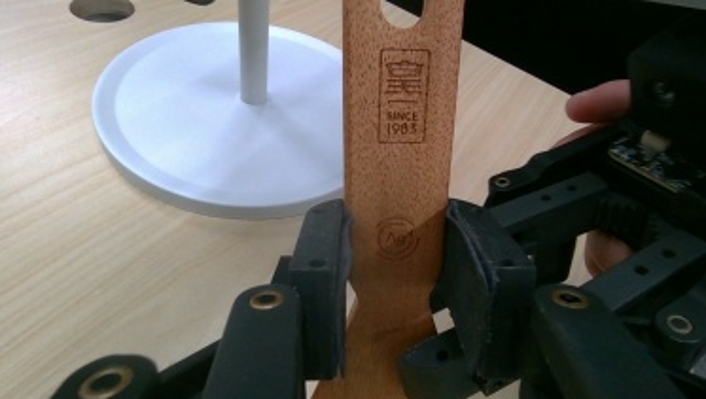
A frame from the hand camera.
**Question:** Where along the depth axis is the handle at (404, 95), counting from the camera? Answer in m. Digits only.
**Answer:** 0.090

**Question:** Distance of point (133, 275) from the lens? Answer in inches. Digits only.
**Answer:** 8.4

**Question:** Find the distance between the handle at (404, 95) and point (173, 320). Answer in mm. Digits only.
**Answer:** 171

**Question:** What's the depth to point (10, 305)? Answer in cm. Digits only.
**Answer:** 19.2

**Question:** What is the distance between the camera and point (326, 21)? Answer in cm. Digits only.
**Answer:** 41.2

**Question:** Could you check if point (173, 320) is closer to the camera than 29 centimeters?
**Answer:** yep

